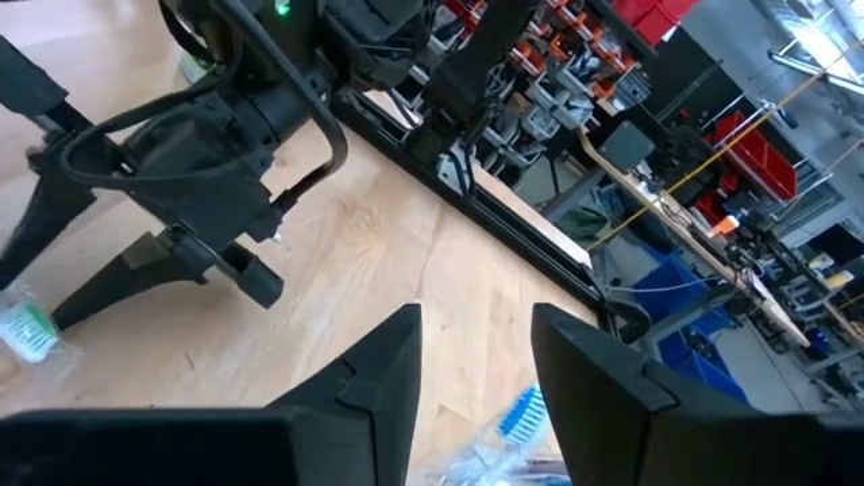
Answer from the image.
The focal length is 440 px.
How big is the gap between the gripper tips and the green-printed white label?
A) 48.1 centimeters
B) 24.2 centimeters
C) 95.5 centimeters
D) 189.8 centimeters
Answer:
B
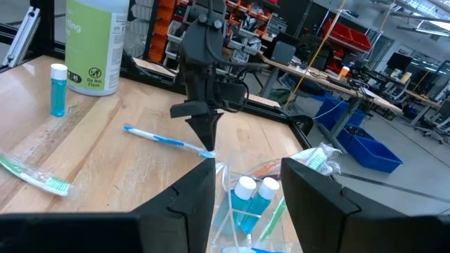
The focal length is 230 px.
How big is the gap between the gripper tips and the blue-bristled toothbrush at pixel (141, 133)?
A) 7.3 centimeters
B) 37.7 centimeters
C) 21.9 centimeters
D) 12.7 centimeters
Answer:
B
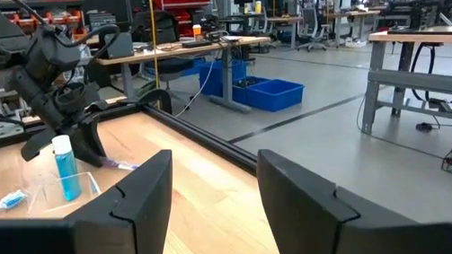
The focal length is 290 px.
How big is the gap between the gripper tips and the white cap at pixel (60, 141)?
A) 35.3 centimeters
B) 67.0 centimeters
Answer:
A
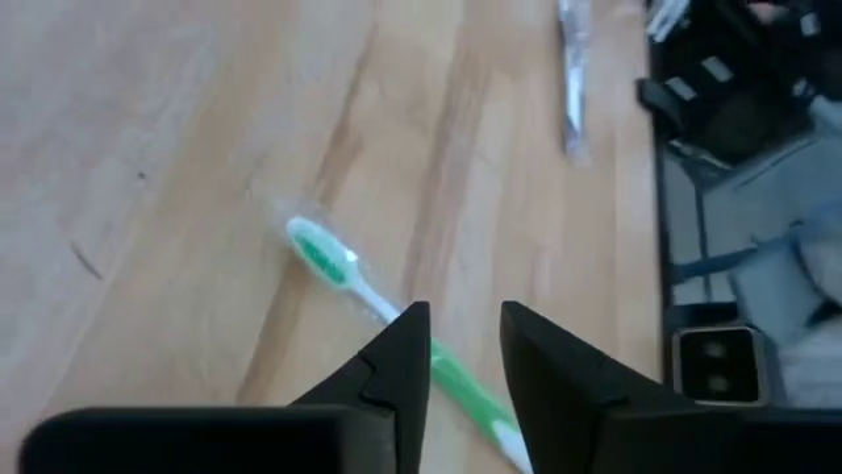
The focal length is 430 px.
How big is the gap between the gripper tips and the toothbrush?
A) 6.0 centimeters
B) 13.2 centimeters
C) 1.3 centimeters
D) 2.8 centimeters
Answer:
A
